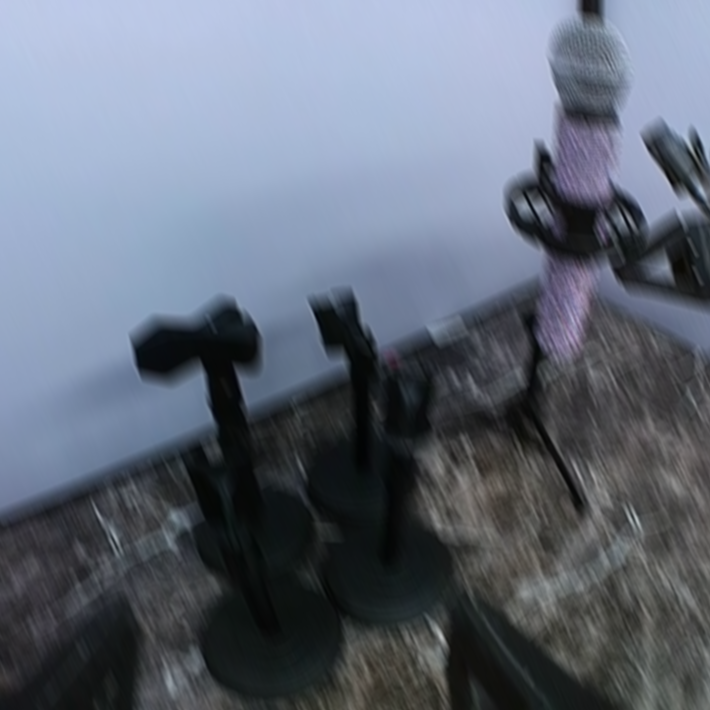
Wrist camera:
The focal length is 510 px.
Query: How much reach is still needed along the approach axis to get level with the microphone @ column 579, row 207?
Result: 22.1 cm
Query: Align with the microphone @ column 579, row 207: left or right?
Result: right
